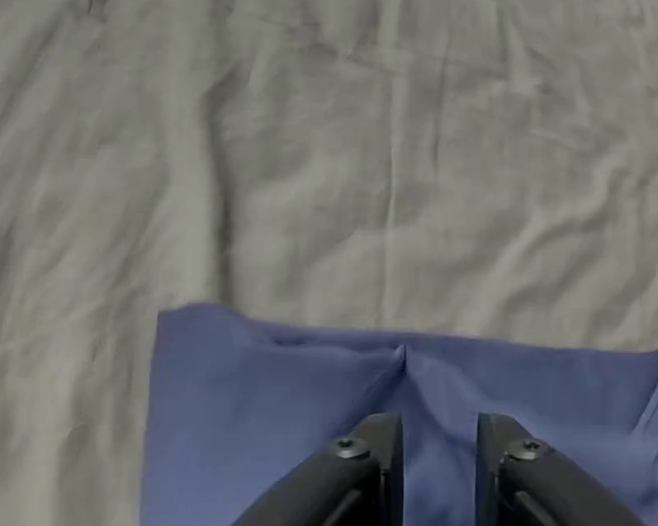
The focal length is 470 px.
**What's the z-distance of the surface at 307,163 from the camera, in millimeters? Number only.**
241

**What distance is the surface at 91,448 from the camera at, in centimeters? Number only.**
16.4

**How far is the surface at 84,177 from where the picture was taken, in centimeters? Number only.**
19.7

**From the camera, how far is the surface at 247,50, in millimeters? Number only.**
250

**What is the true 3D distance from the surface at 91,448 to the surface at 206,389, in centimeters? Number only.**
5.4

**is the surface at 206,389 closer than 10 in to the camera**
yes

